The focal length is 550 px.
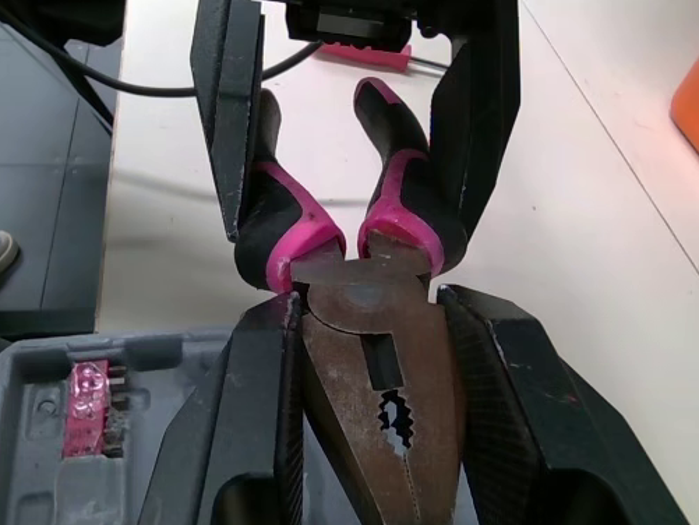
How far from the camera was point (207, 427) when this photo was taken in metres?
0.064

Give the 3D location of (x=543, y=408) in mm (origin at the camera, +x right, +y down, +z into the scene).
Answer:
(23, 17, 65)

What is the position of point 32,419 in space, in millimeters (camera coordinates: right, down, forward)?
(-147, 73, 245)

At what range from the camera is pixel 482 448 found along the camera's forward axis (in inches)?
2.98

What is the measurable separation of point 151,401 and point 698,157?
0.479m

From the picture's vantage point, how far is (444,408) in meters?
0.075

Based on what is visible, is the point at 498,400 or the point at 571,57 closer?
the point at 498,400

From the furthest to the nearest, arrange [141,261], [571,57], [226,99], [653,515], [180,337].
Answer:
[571,57]
[141,261]
[180,337]
[226,99]
[653,515]

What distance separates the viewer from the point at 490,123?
125 millimetres

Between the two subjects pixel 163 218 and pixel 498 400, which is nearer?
pixel 498 400

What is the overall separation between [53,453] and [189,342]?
0.250 feet

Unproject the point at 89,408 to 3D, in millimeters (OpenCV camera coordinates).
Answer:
(-119, 67, 243)

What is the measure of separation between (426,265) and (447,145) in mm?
38

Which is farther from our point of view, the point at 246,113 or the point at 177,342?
the point at 177,342

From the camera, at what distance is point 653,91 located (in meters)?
0.530

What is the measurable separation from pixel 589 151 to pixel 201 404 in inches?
18.29

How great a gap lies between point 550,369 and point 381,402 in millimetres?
22

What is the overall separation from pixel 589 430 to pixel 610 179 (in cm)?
43.2

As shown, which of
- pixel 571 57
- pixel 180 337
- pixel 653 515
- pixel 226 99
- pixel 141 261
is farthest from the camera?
pixel 571 57

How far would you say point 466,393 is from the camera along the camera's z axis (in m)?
0.080

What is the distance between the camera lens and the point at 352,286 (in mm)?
95

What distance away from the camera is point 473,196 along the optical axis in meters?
0.123

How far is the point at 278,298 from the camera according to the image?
0.299 feet
